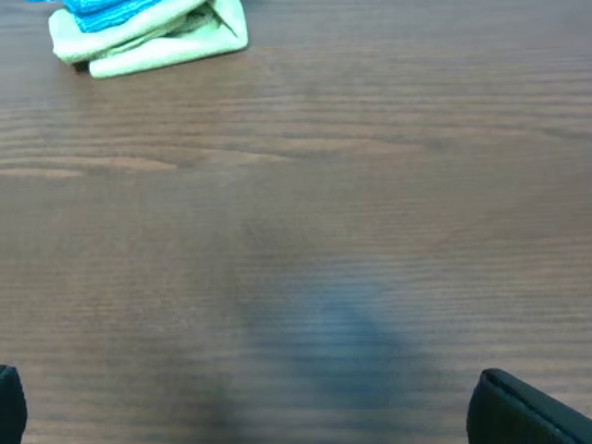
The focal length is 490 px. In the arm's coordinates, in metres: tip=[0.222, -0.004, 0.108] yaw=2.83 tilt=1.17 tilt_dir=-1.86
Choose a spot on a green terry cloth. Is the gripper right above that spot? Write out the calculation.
Green terry cloth: at (186, 30)
Where the gripper would land: below the image
Offset right in the image ≈ -0.049 m
Offset up in the image ≈ 0.335 m
Image right, in the arm's axes = (cos(yaw), sin(yaw)) = (cos(2.83), sin(2.83)) = (-0.952, 0.307)
Image up, in the arm's axes = (-sin(yaw), cos(yaw)) = (-0.307, -0.952)
Move = offset right · image right + offset up · image up = -0.049 · (-0.952, 0.307) + 0.335 · (-0.307, -0.952) = (-0.056, -0.334) m
Target = tip + move = (0.222, -0.004) + (-0.056, -0.334) = (0.166, -0.338) m
Distance to move = √((-0.056)² + (-0.334)²) = 0.339 m
Lined up (within 0.02 m)? 0.339 ≥ 0.02, so no
